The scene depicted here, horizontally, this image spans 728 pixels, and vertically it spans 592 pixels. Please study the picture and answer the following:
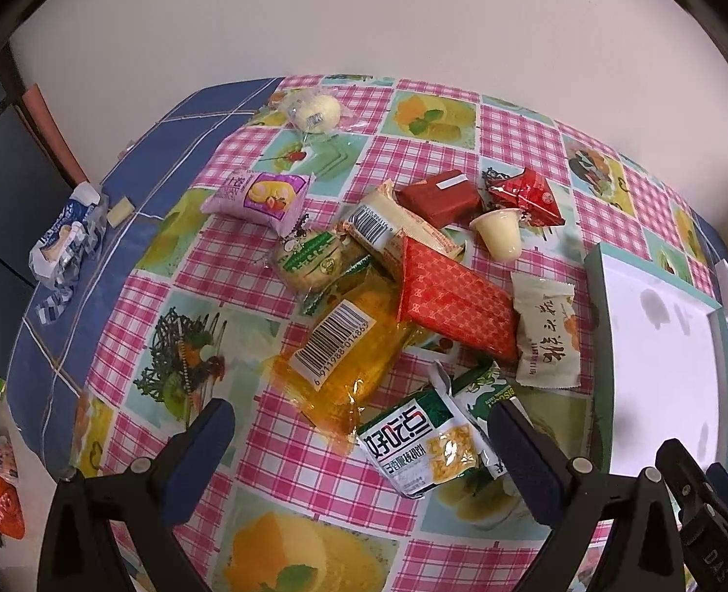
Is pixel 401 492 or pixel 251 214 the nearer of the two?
pixel 401 492

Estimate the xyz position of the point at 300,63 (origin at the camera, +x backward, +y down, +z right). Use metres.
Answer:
(-0.406, -0.416, -0.110)

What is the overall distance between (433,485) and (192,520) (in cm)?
17.2

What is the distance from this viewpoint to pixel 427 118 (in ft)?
1.10

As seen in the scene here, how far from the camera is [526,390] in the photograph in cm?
18.7

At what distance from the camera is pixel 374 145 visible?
31.3 cm

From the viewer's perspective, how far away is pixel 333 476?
166 millimetres

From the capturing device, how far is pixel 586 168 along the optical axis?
0.30m

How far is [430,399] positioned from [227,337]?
156mm

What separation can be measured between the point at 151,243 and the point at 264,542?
0.986 ft

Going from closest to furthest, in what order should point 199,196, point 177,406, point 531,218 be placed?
point 177,406 → point 531,218 → point 199,196

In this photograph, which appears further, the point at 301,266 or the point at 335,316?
the point at 301,266

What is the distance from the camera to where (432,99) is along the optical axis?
0.35m

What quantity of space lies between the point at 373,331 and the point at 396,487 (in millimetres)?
93

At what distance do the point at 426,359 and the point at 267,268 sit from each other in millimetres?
145

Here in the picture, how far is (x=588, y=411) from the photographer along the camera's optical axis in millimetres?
174

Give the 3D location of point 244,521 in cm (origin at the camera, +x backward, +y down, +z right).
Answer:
(-14.7, 15.0, -8.1)

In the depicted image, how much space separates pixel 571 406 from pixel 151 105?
3.231ft

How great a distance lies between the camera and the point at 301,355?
0.16 metres

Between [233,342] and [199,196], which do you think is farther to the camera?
[199,196]

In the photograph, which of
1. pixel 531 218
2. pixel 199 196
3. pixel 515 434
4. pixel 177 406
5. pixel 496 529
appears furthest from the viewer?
pixel 199 196

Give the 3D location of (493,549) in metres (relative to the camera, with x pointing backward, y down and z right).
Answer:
(-0.133, 0.169, 0.089)

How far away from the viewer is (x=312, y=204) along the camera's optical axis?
27.2 centimetres
